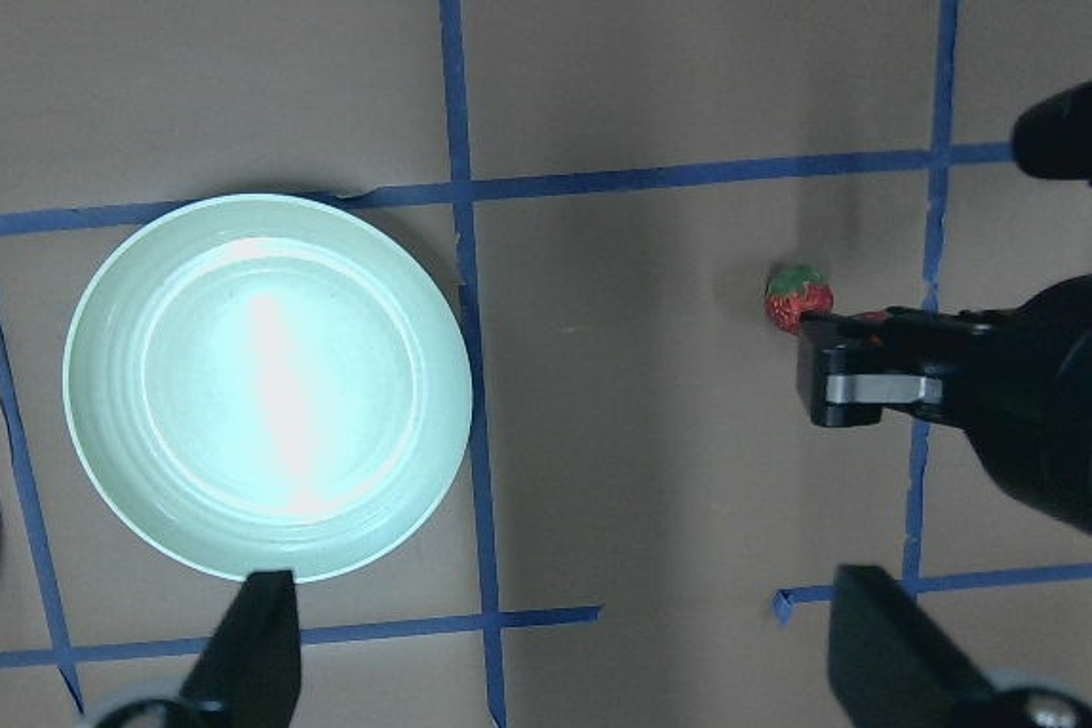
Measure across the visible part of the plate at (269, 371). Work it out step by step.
Physical span ≈ 19.7 cm
Opposite edges: (63, 381), (470, 392)
Span in pixels = √((470 - 63)² + (392 - 381)²) = 407 px
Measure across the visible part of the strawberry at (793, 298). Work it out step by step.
Physical span ≈ 3.1 cm
Opposite edges: (768, 316), (823, 278)
Span in pixels = √((823 - 768)² + (316 - 278)²) = 67 px
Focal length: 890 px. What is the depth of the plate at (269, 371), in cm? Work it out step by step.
Depth = focal length · physical span / span in pixels = 890 · 19.7 / 407 = 43.1 cm
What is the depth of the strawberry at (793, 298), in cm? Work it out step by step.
Depth = focal length · physical span / span in pixels = 890 · 3.1 / 67 = 41.2 cm
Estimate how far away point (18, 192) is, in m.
0.427
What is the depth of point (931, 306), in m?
0.463
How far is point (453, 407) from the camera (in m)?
0.448
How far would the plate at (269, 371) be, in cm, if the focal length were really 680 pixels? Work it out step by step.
Depth = focal length · physical span / span in pixels = 680 · 19.7 / 407 = 32.9 cm
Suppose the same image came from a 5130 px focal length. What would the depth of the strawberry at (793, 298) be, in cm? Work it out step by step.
Depth = focal length · physical span / span in pixels = 5130 · 3.1 / 67 = 237.4 cm
